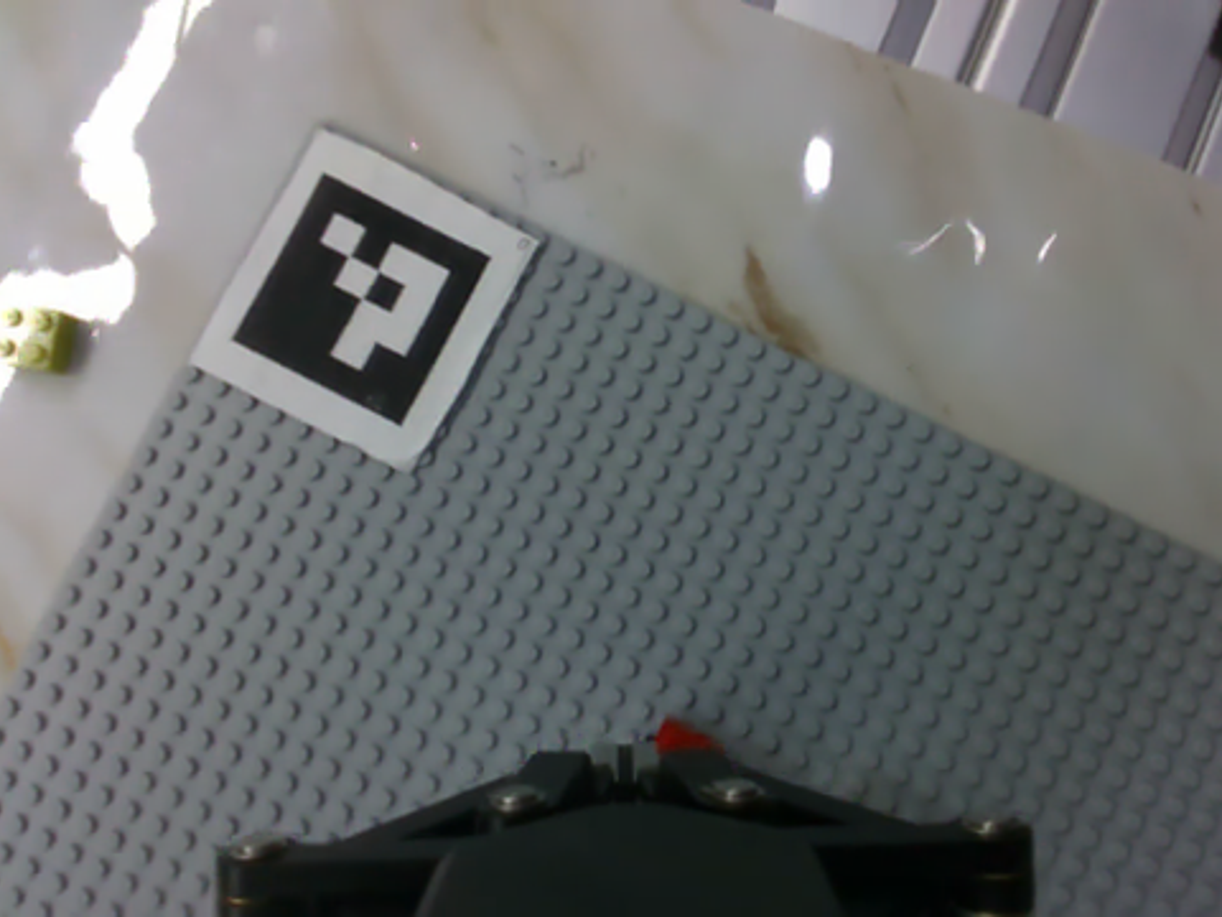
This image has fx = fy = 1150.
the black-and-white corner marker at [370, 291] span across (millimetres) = 66
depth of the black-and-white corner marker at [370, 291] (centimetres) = 30.1
